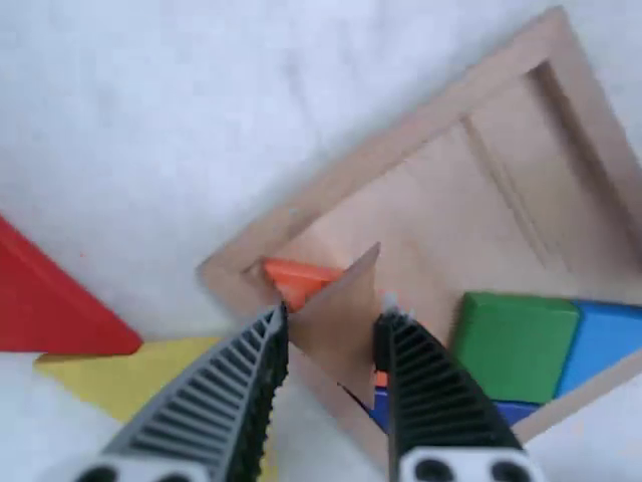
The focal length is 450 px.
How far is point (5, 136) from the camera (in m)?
0.134
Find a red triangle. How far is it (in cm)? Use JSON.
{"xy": [50, 315], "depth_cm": 14.1}
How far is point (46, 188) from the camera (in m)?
0.139
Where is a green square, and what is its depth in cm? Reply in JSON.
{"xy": [514, 340], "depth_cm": 14.8}
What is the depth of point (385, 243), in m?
0.146
